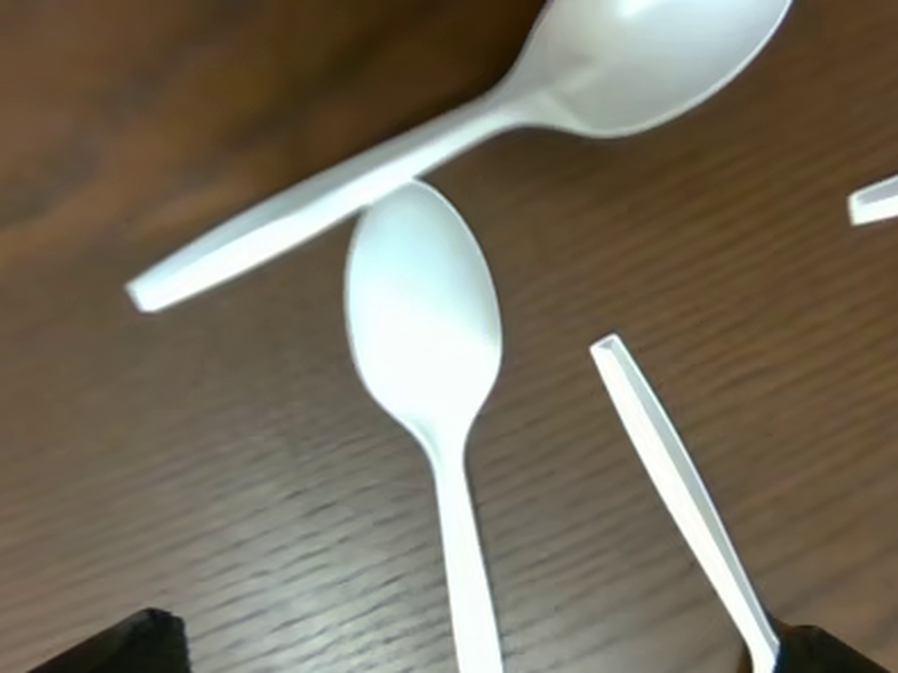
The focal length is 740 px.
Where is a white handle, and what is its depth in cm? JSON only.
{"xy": [292, 217], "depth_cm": 17.9}
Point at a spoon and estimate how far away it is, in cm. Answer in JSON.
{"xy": [626, 60], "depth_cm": 16.8}
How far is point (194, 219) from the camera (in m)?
0.178
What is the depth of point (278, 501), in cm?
19.5
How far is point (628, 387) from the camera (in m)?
0.192
